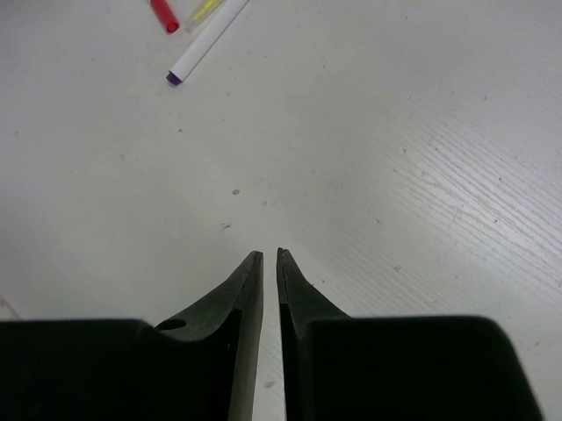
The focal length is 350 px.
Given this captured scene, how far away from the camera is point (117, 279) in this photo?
11.15 inches

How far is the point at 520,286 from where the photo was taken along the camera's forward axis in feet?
0.729

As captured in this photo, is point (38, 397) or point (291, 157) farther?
point (291, 157)

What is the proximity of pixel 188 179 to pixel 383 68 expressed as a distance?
16.9 cm

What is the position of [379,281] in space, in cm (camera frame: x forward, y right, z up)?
(24.1, 6.7, -4.7)

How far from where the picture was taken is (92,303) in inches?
11.28

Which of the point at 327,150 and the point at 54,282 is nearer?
the point at 327,150

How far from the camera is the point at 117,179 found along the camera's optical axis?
289 mm

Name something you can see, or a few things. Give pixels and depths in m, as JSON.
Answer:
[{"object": "white purple-tipped pen", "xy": [206, 44], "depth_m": 0.279}]

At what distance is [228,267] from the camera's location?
0.264 metres

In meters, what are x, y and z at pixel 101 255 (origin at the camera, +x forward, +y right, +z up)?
(0.288, -0.151, -0.036)

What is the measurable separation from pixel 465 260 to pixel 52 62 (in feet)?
1.248

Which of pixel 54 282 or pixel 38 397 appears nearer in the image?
pixel 38 397

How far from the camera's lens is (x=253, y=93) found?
0.883ft

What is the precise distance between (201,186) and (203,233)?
0.037m

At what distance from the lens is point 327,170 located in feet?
0.830

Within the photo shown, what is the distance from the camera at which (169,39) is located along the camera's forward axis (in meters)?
0.287

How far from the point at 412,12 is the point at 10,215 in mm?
375
